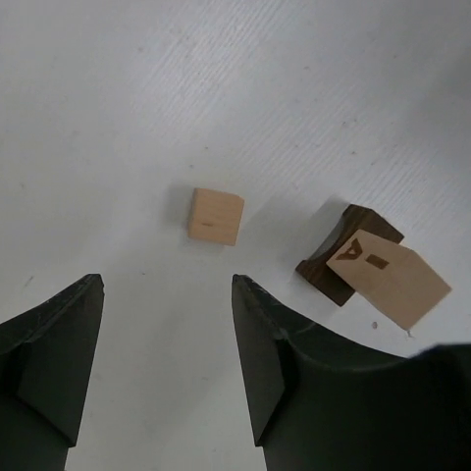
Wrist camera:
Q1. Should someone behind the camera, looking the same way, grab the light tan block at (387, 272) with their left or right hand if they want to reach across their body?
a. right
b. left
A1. b

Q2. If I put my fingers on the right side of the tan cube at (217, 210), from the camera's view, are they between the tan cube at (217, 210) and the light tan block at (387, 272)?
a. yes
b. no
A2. a

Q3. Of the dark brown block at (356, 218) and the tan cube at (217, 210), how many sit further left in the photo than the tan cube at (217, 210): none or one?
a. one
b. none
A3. b

